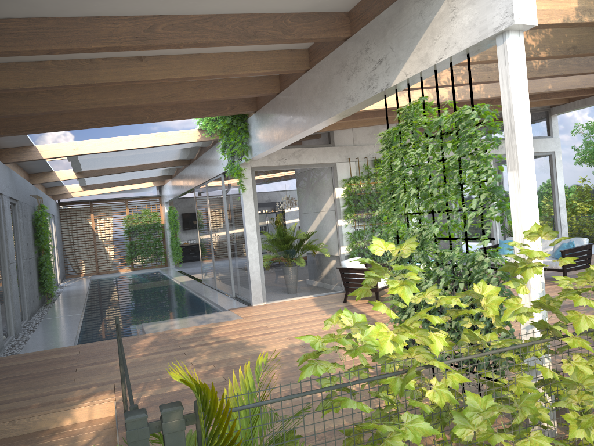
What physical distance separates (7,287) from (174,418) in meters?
8.18

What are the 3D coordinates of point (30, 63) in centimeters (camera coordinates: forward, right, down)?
(526, -273, -163)

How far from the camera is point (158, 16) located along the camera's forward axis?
4.62 meters

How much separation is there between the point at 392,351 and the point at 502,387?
0.78 metres

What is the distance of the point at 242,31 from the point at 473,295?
3.39m

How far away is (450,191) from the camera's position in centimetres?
408

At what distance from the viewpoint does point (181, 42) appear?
4.69 metres

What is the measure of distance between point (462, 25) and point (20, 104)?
17.0 feet

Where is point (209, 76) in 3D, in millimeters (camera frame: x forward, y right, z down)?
(5959, -1018, -1690)

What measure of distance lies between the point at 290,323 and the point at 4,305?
15.7 ft

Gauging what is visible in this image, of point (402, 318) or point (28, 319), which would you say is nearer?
point (402, 318)

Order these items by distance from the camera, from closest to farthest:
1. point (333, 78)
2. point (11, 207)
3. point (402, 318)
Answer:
point (402, 318) < point (333, 78) < point (11, 207)

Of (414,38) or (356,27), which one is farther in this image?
(356,27)

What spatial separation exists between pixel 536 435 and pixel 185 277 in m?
15.5

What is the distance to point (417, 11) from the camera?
419 centimetres

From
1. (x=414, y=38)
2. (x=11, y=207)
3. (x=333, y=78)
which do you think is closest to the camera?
(x=414, y=38)

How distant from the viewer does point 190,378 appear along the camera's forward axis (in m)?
1.88

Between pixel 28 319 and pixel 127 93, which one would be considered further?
pixel 28 319

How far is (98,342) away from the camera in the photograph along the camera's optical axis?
25.5 ft

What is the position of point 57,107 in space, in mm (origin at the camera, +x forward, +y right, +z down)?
(6367, -2969, -1425)

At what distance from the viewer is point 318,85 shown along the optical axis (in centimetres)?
612

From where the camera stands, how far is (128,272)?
21.5 meters

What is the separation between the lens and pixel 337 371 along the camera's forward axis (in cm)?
526
